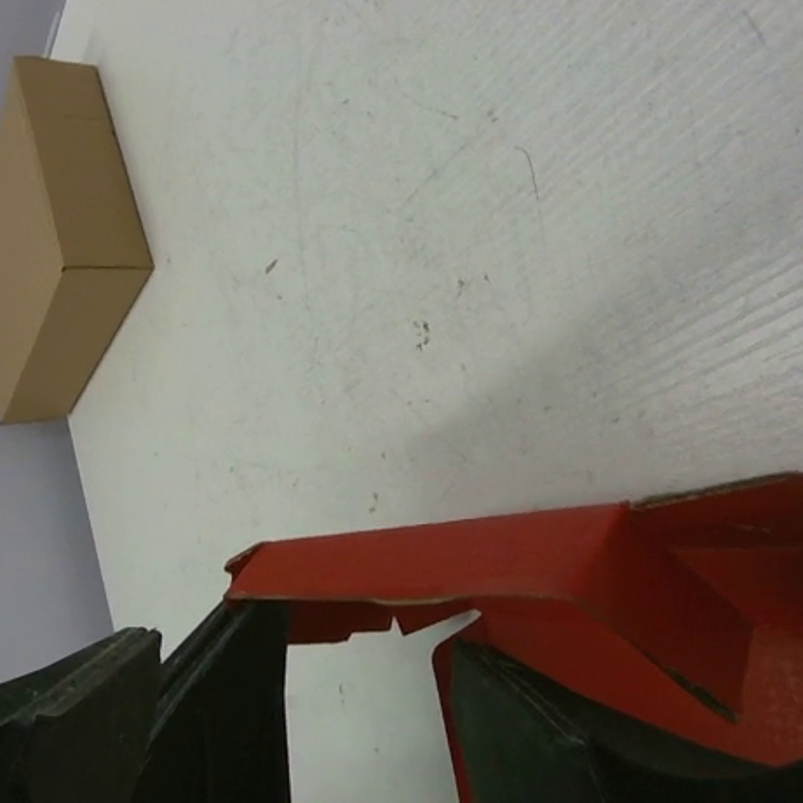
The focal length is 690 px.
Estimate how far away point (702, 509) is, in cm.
17.8
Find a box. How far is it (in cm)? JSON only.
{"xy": [60, 258], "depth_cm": 43.4}
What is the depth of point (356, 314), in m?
0.293
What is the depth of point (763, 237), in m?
0.163
